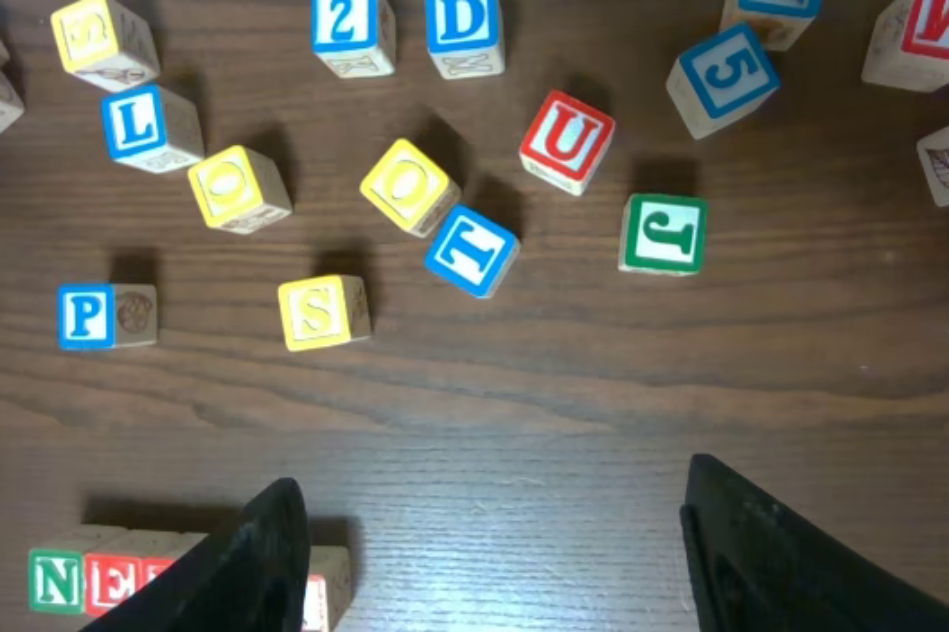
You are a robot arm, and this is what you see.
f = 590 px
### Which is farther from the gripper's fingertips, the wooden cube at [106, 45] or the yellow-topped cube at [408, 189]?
The wooden cube

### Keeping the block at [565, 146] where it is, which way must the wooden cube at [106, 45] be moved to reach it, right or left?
Right

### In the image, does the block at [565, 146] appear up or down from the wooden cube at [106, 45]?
Down

